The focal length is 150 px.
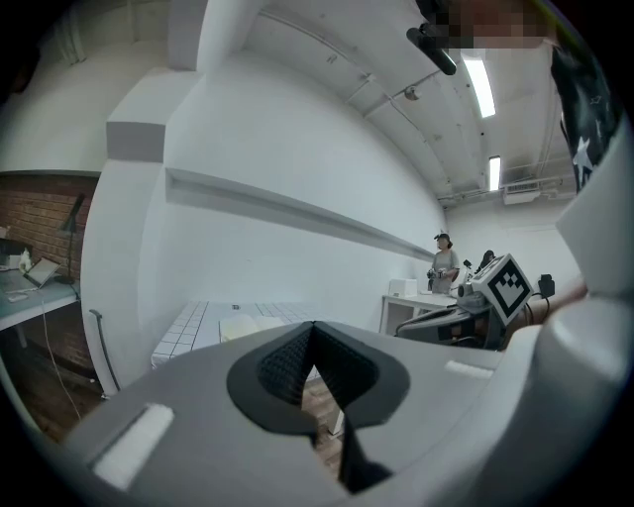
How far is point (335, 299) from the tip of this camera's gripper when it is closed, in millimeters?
1257

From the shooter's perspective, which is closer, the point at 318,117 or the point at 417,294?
the point at 318,117

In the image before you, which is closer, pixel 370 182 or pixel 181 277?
pixel 181 277

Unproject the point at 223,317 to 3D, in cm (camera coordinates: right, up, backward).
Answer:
(-43.9, -31.4, -61.1)

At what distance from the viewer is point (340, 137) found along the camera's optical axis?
1.259 m

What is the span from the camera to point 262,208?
97.2 centimetres

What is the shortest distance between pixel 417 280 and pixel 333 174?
7.902 feet

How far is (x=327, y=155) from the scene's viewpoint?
1.140 metres

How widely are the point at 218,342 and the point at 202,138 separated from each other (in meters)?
1.039

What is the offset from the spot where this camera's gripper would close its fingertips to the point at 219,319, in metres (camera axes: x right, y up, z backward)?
(-0.444, -0.255, -0.465)

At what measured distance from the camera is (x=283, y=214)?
3.486ft

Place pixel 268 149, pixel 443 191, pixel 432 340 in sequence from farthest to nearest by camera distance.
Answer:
1. pixel 443 191
2. pixel 268 149
3. pixel 432 340

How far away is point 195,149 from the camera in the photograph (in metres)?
0.600

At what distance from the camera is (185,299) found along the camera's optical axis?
2.259 ft

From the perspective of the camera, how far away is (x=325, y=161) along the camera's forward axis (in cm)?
112.0

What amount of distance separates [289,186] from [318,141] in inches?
22.40

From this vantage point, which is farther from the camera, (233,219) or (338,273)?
(338,273)

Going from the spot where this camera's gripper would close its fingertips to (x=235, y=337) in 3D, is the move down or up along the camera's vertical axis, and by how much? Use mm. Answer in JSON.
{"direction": "down", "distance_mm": 256}

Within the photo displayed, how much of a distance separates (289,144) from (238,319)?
3.801 ft

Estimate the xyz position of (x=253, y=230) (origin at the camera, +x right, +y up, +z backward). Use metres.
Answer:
(-0.413, 0.140, -0.938)

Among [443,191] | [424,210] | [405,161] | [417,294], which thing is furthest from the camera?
[443,191]

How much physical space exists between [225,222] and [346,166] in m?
1.119

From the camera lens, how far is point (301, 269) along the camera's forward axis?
3.698 feet

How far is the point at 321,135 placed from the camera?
44.15 inches

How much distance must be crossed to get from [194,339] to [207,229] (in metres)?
0.642

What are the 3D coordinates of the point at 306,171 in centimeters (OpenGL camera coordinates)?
(-6.6, 58.1, -101.1)

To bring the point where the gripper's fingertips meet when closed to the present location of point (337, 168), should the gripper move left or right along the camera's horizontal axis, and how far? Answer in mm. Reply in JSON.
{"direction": "right", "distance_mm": 179}
